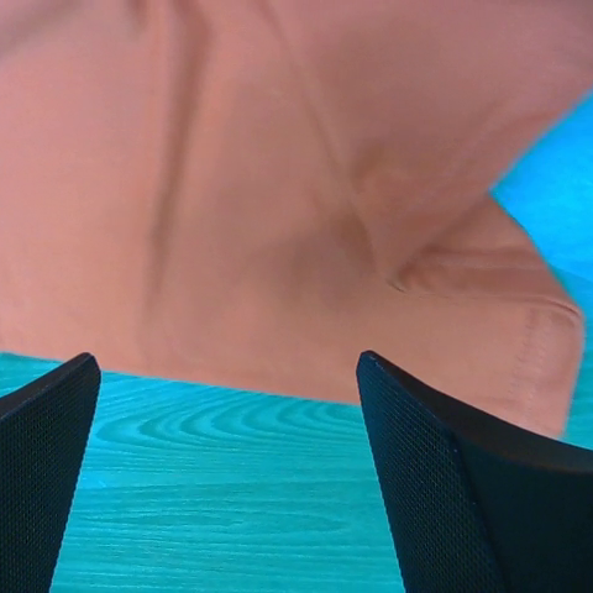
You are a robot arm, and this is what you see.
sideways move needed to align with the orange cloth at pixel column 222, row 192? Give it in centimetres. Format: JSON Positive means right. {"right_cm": -0.2}
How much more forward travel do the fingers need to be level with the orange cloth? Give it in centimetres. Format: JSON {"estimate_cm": 8.1}
